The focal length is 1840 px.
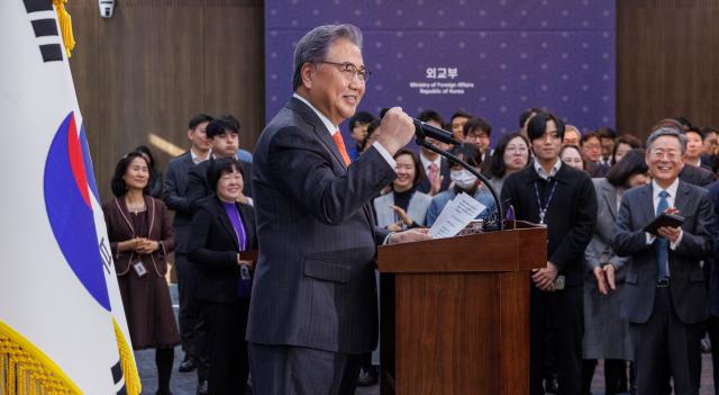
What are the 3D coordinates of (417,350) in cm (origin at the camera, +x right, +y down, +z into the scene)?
(15, 41, 491)

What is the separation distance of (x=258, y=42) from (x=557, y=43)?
2994 mm

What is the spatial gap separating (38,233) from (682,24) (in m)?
14.8

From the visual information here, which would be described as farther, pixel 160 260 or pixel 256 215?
pixel 160 260

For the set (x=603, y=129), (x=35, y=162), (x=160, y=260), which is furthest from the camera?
(x=603, y=129)

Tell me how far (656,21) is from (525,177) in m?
9.16

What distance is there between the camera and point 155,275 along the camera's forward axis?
10482 mm

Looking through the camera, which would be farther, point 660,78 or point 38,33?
point 660,78

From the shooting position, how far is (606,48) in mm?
17422

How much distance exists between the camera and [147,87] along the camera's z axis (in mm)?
18170

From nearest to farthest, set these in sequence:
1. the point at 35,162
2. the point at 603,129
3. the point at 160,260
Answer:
the point at 35,162, the point at 160,260, the point at 603,129

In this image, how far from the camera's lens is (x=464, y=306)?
4.85 m

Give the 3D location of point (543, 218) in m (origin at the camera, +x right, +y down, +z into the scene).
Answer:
(0.96, 0.11, 9.61)

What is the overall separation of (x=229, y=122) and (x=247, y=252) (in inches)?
112

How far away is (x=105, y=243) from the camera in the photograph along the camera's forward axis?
16.1 feet

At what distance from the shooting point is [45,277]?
4444 millimetres

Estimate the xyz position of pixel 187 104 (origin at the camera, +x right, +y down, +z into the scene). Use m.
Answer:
(-1.71, -0.93, 18.22)

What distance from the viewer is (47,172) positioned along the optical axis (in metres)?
4.48

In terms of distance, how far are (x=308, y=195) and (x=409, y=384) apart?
58cm

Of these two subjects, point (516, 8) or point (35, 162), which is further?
point (516, 8)

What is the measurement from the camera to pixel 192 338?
11190 mm

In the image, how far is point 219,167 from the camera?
32.0ft

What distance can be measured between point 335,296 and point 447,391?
1.34 ft
